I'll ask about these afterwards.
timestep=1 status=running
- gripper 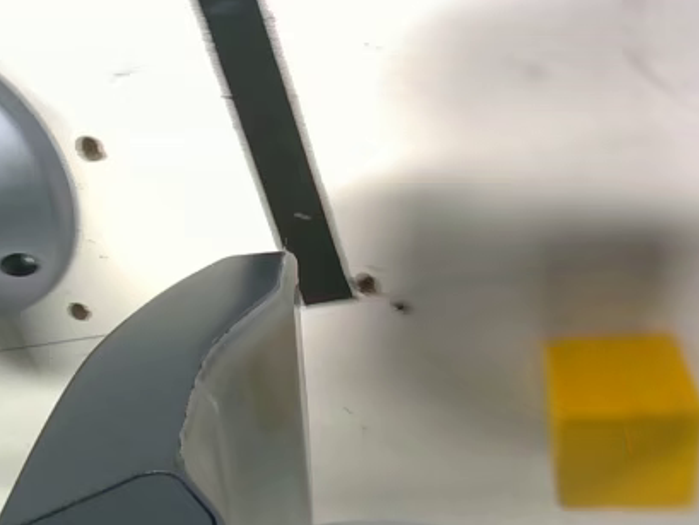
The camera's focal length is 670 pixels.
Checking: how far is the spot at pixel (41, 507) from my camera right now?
It's 7.0 centimetres away.
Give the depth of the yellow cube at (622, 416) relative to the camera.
It's about 19.7 centimetres away.
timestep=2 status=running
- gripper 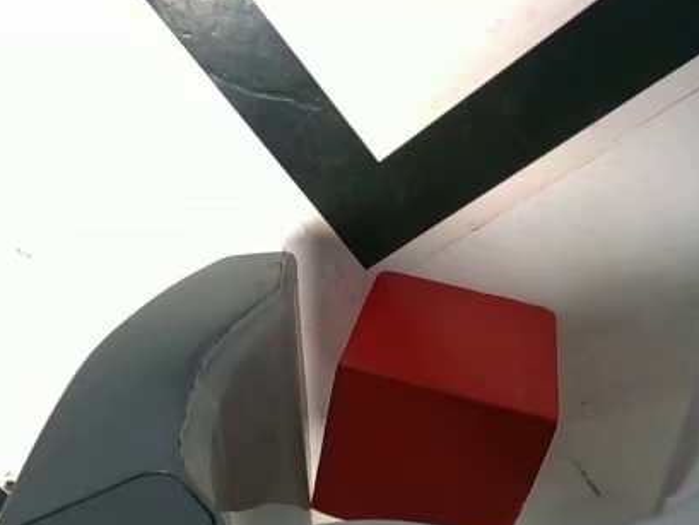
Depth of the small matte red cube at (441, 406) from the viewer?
Roughly 11.7 centimetres.
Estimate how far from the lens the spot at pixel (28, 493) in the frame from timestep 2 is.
Around 7.1 centimetres.
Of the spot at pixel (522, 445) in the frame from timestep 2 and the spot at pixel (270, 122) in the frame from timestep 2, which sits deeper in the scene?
The spot at pixel (270, 122) in the frame from timestep 2 is the farther one.
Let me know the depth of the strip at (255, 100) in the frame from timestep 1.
It's roughly 20.6 centimetres from the lens.
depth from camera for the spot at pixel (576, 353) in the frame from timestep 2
15.4 centimetres from the camera.
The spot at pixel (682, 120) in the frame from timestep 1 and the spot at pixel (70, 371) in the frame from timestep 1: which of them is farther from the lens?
The spot at pixel (70, 371) in the frame from timestep 1 is farther.
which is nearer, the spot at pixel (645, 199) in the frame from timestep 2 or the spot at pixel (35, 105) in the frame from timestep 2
Going with the spot at pixel (645, 199) in the frame from timestep 2.
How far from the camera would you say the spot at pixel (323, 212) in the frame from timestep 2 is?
That's 15.3 centimetres.
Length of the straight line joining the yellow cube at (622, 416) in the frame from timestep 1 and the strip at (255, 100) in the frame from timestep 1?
Around 14.3 centimetres, point to point.
